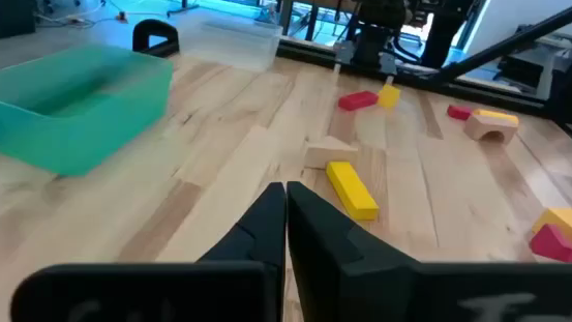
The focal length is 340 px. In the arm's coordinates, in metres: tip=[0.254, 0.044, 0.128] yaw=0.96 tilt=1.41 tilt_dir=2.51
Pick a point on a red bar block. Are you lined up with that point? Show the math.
Red bar block: pixel (550, 244)
Going straight down, the gripper lands: below the image
Gap right in the image ≈ 0.275 m
Gap up in the image ≈ 0.128 m
Image right, in the arm's axes = (cos(yaw), sin(yaw)) = (cos(0.96), sin(0.96)) = (0.574, 0.819)
Image up, in the arm's axes = (-sin(yaw), cos(yaw)) = (-0.819, 0.574)
Move = gap right · image right + gap up · image up = 0.275 · (0.574, 0.819) + 0.128 · (-0.819, 0.574) = (0.053, 0.299) m
Target = tip + move = (0.254, 0.044) + (0.053, 0.299) = (0.307, 0.343) m
Distance to move = √(0.053² + 0.299²) = 0.304 m
Lined up (within 0.02 m)? 0.304 ≥ 0.02, so no
